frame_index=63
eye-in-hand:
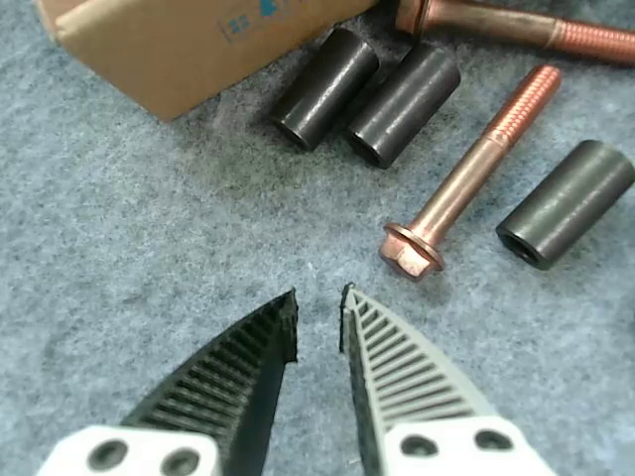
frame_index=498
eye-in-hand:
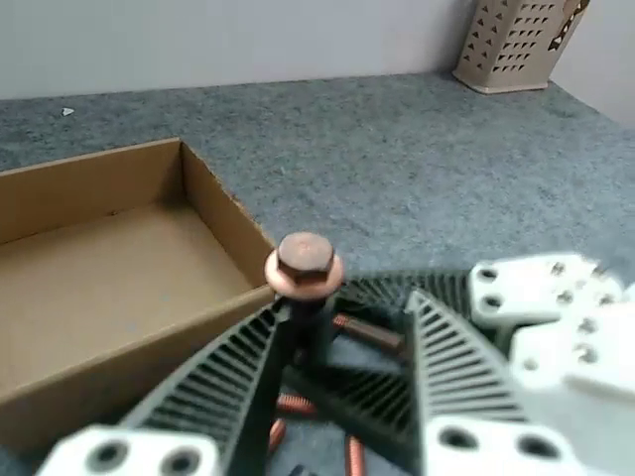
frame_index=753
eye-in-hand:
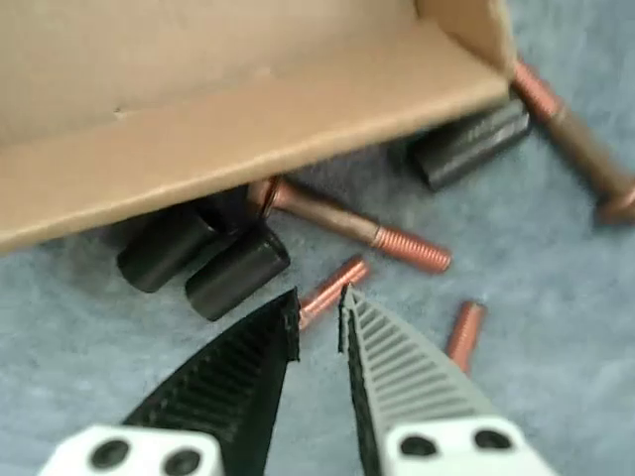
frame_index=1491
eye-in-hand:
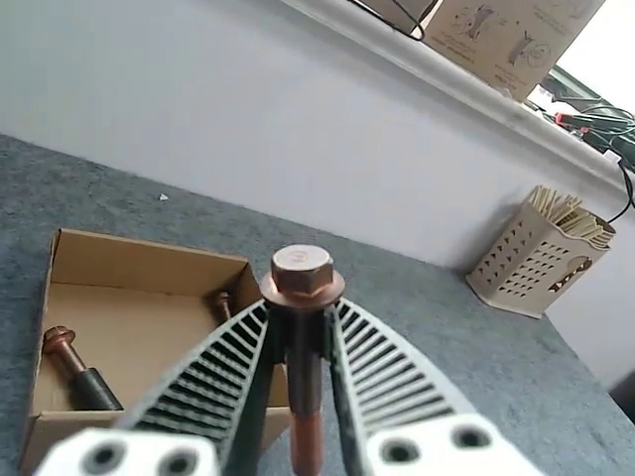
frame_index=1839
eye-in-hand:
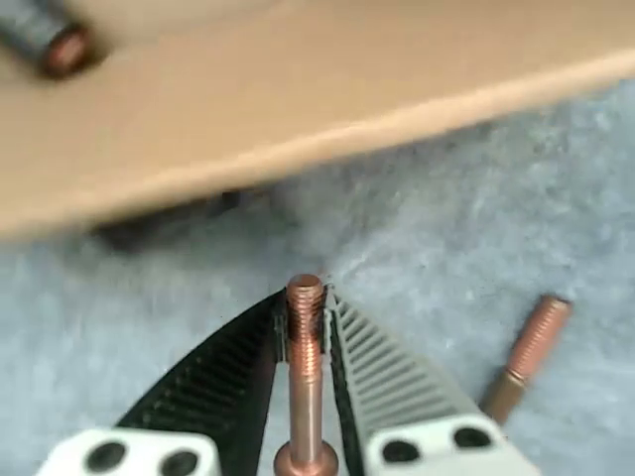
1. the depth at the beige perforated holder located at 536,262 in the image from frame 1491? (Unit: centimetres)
The scene depth at the beige perforated holder located at 536,262 in the image from frame 1491 is 65.8 centimetres.
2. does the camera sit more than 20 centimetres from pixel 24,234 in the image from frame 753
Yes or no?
no
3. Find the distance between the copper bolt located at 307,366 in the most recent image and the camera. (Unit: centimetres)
The distance between the camera and the copper bolt located at 307,366 in the most recent image comes out to 12.3 centimetres.
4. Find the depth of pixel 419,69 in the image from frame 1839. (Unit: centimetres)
The distance from the camera to pixel 419,69 in the image from frame 1839 is 7.4 centimetres.
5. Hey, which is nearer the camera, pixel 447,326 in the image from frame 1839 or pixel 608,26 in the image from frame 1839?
Between pixel 447,326 in the image from frame 1839 and pixel 608,26 in the image from frame 1839, the one more in the foreground is pixel 608,26 in the image from frame 1839.
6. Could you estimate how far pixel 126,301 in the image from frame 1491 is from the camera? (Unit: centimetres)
The scene depth at pixel 126,301 in the image from frame 1491 is 35.7 centimetres.
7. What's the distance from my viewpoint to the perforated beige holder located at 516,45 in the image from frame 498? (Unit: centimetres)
The range from the camera to the perforated beige holder located at 516,45 in the image from frame 498 is 57.7 centimetres.
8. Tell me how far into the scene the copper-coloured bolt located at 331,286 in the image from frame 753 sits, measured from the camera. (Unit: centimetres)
The copper-coloured bolt located at 331,286 in the image from frame 753 sits 16.0 centimetres from the camera.
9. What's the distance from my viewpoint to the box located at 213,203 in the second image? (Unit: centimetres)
From where the picture was taken, the box located at 213,203 in the second image is about 30.0 centimetres away.
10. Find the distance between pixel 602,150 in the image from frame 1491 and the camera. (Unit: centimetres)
Pixel 602,150 in the image from frame 1491 has a depth from the camera of 66.2 centimetres.
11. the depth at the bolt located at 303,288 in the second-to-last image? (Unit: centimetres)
Seen from the camera, the bolt located at 303,288 in the second-to-last image lies at a depth of 10.6 centimetres.
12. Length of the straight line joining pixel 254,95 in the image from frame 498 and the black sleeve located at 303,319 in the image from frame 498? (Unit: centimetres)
The 3D distance between pixel 254,95 in the image from frame 498 and the black sleeve located at 303,319 in the image from frame 498 comes to 40.9 centimetres.
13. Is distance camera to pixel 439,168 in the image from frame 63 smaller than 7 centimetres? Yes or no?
no
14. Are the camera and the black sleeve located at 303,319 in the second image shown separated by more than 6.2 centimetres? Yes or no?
yes
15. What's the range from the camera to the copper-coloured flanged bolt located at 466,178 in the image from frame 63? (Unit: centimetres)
The picture puts the copper-coloured flanged bolt located at 466,178 in the image from frame 63 at a depth of 12.7 centimetres.
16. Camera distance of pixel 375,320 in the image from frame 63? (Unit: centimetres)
Pixel 375,320 in the image from frame 63 is at a depth of 11.1 centimetres.
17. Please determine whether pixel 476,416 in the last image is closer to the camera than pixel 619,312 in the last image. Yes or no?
yes
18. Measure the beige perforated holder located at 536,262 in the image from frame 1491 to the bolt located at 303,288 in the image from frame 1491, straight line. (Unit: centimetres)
A string stretched from the beige perforated holder located at 536,262 in the image from frame 1491 to the bolt located at 303,288 in the image from frame 1491 would measure 64.1 centimetres.
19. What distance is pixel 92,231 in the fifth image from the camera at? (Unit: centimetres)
The distance between the lens and pixel 92,231 in the fifth image is 13.3 centimetres.
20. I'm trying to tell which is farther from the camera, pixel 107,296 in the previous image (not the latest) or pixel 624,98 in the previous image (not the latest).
Of pixel 107,296 in the previous image (not the latest) and pixel 624,98 in the previous image (not the latest), the more distant from the viewpoint is pixel 624,98 in the previous image (not the latest).
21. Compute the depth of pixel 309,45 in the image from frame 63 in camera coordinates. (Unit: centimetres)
The picture puts pixel 309,45 in the image from frame 63 at a depth of 14.7 centimetres.
